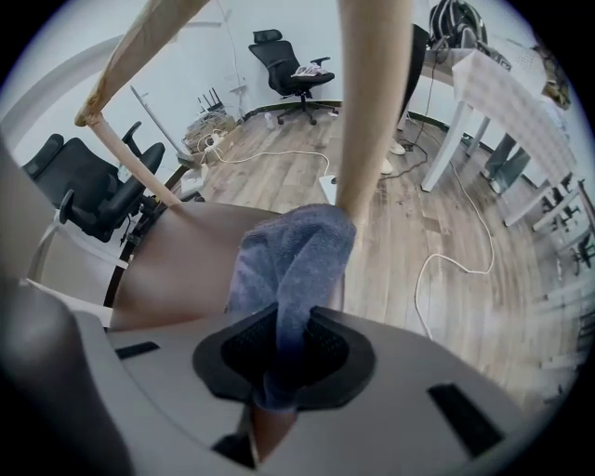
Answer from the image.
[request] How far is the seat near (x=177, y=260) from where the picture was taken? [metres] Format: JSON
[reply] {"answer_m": 0.16}
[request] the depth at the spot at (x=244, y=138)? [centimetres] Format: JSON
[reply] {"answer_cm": 128}
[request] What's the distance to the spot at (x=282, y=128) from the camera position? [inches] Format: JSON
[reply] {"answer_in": 48}
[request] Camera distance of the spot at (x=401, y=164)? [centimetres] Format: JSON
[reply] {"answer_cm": 74}
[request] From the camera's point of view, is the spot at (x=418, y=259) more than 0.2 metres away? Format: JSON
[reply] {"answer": true}
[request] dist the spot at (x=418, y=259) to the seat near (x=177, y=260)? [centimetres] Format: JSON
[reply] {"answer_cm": 77}
